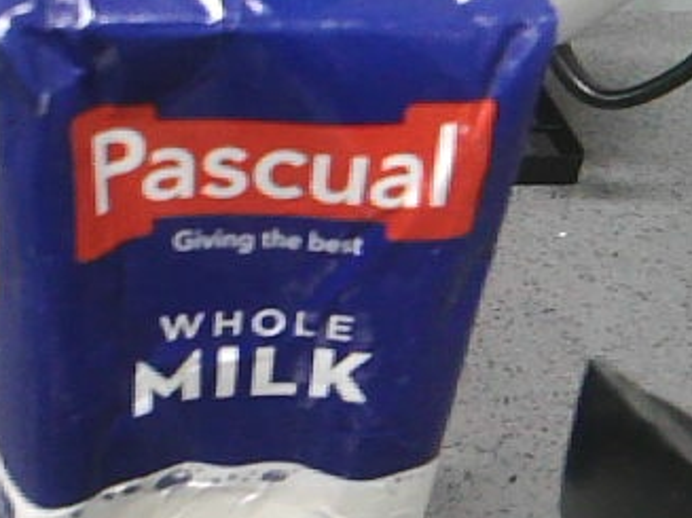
Give the depth of pixel (147, 246) relative to the camera. Answer in inches.
Answer: Pixel (147, 246) has a depth from the camera of 5.2 inches.
Tell me if pixel (231, 485) is beyond 4 inches from the camera.
Answer: Yes.
please estimate depth for pixel (164, 299)
Answer in inches.
Answer: In this image, the depth of pixel (164, 299) is roughly 5.5 inches.
How far back from the lens is pixel (314, 271)? Answer in inches.
Answer: Measured from the camera, pixel (314, 271) is 5.6 inches away.
Q: distance between pixel (68, 309) and pixel (89, 390)? Answer in inches.
Answer: Going straight from pixel (68, 309) to pixel (89, 390) covers 0.6 inches.
Quick one: depth of pixel (89, 390)? Answer in inches.
Answer: Pixel (89, 390) is at a depth of 5.7 inches.
